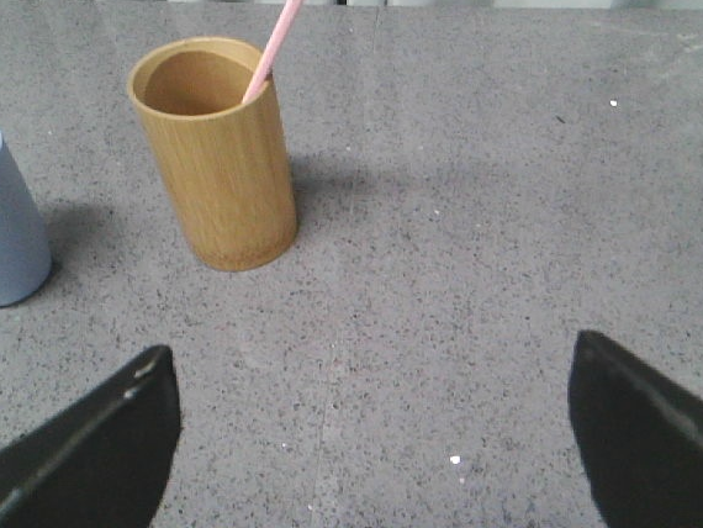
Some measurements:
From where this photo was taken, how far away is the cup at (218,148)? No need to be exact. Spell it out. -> Thirteen inches.
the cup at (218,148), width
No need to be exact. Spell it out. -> Three inches.
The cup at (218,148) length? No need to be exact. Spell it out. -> Six inches.
